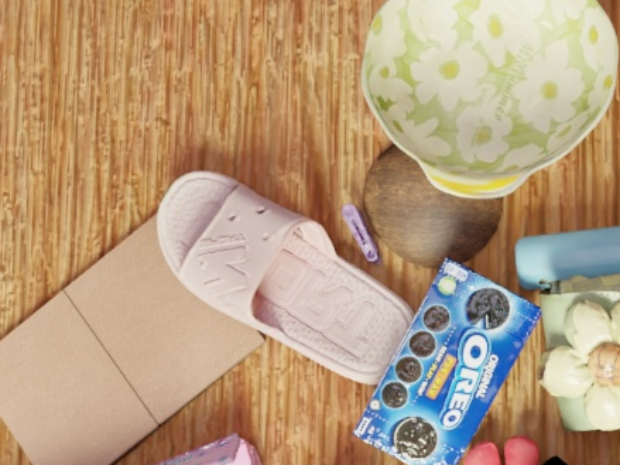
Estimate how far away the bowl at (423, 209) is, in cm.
100.2
